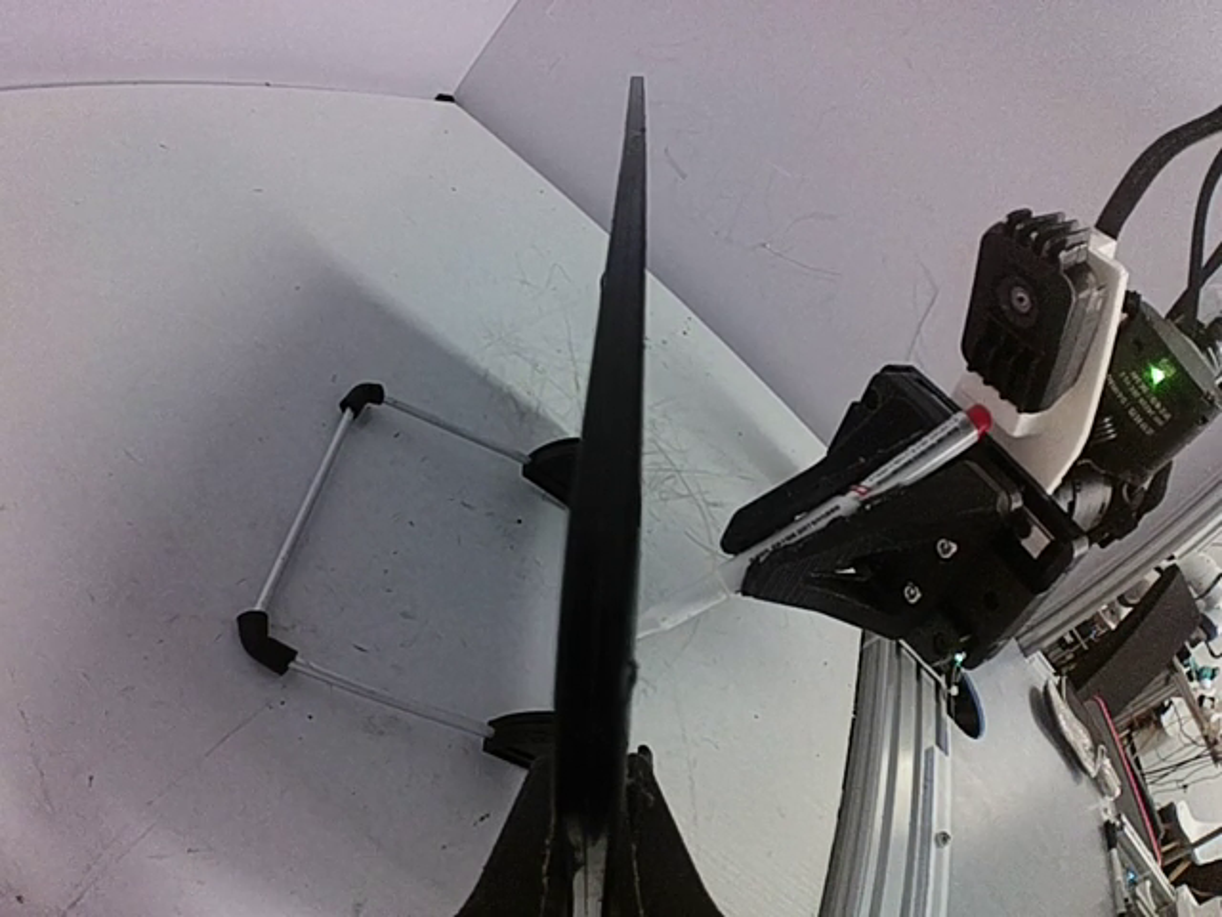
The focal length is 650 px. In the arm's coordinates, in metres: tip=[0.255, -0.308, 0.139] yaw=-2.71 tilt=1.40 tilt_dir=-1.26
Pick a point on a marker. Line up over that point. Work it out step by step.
Marker: at (965, 428)
Where the gripper would land: (341, 894)
Offset right in the picture ≈ 0.097 m
Offset up in the picture ≈ 0.104 m
Picture right, in the arm's axes = (cos(yaw), sin(yaw)) = (cos(-2.71), sin(-2.71)) = (-0.908, -0.418)
Picture up, in the arm's axes = (-sin(yaw), cos(yaw)) = (0.418, -0.908)
Move = offset right * picture right + offset up * picture up = 0.097 * (-0.908, -0.418) + 0.104 * (0.418, -0.908) = (-0.045, -0.135) m
Target = tip + move = (0.255, -0.308) + (-0.045, -0.135) = (0.210, -0.443) m
Length of the move = sqrt((-0.045)^2 + (-0.135)^2) = 0.142 m
Lined up before moving (within 0.02 m)? 0.142 >= 0.02, so no
